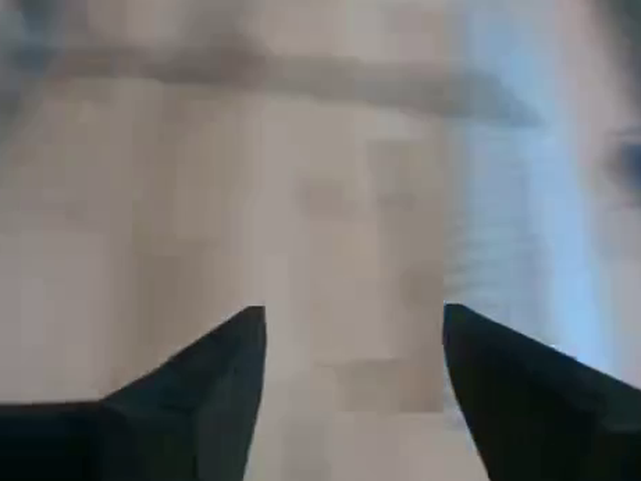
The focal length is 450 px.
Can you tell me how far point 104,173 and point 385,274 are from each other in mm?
183

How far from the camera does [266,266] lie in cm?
27.0

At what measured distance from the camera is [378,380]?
27.0 centimetres

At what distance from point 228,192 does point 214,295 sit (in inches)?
2.60

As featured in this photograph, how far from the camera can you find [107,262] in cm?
23.7

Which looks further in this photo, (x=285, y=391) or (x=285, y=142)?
(x=285, y=142)

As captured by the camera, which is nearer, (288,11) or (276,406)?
(276,406)

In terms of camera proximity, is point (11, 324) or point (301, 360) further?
point (301, 360)

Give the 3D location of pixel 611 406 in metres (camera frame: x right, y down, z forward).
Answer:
(0.040, 0.023, 0.062)

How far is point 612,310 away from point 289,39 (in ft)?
1.10

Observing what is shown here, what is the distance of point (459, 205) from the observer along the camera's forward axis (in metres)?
0.35

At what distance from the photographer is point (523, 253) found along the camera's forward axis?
0.35 metres

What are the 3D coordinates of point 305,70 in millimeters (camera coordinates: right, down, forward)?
(-12, -127, 336)

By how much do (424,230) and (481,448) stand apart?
0.25m

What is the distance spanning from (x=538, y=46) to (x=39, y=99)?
45.6 centimetres

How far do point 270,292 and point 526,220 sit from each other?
0.23 meters

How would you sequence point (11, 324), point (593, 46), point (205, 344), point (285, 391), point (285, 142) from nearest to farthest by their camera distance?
point (205, 344), point (11, 324), point (285, 391), point (285, 142), point (593, 46)

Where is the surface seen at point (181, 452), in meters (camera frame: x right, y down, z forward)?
(-0.017, 0.026, 0.055)

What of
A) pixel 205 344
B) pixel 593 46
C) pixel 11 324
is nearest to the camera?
pixel 205 344

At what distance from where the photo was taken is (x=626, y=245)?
404 mm

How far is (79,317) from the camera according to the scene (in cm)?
22.2

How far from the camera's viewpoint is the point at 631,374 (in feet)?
1.14

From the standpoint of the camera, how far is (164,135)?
27.5cm
